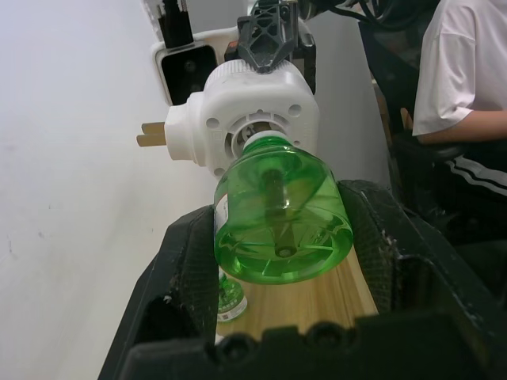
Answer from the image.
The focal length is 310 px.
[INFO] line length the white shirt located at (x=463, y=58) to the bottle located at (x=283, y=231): 33.3 inches
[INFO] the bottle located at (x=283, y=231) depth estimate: 3.6 inches
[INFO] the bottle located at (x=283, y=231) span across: 1.6 inches
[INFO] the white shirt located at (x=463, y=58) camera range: 28.2 inches
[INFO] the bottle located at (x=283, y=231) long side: 2.2 inches
